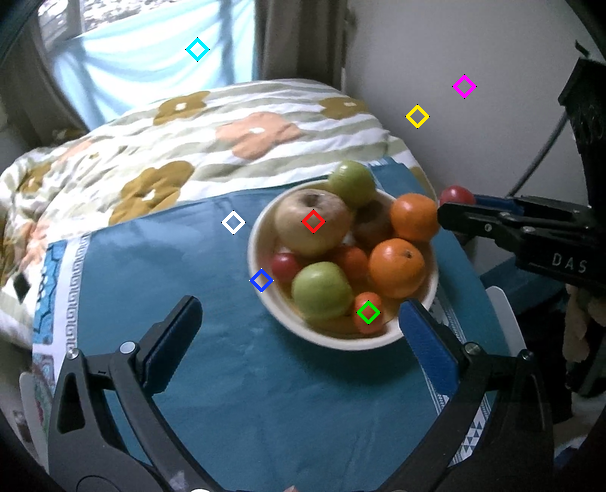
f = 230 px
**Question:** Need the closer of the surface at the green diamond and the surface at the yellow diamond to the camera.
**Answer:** The surface at the green diamond.

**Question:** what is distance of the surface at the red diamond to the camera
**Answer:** 20.1 cm.

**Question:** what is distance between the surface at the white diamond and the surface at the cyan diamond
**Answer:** 133.4 cm.

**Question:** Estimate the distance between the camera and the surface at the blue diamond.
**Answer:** 20.1 cm.

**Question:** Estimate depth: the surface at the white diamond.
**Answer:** 27.4 cm.

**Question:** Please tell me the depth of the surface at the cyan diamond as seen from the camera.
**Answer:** 93.4 cm.

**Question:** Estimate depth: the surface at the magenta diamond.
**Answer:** 52.2 cm.

